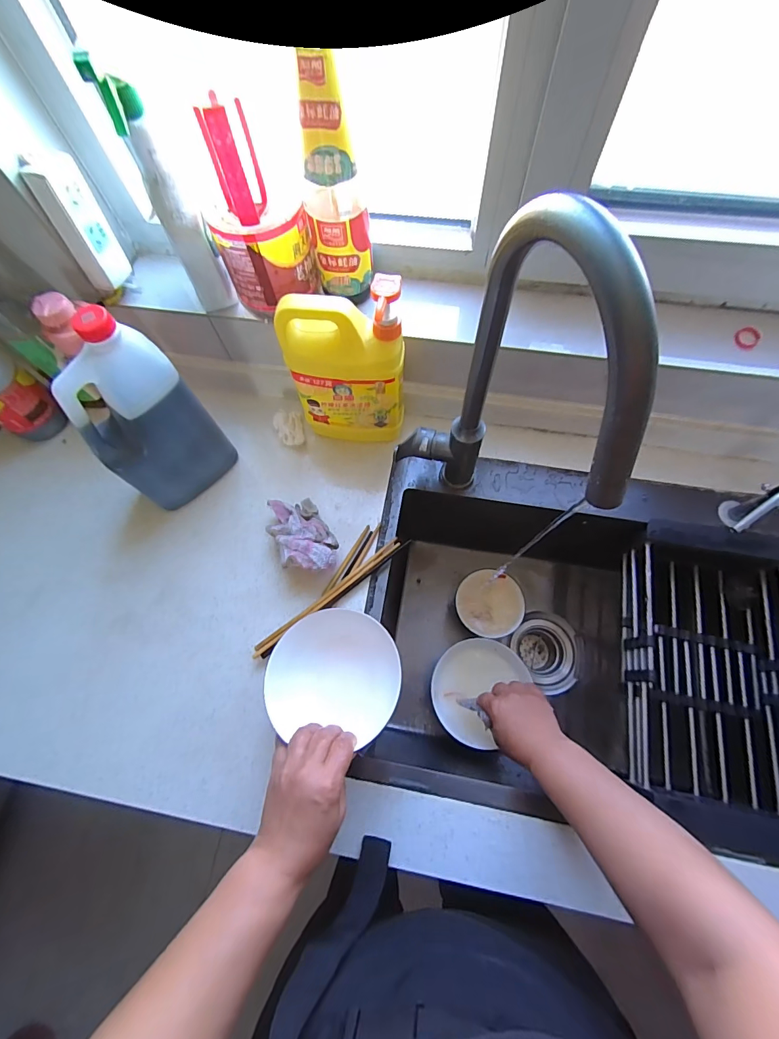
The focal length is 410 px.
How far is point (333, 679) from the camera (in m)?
0.434
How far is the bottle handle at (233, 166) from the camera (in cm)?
38.1
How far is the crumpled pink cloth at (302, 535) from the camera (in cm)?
54.6
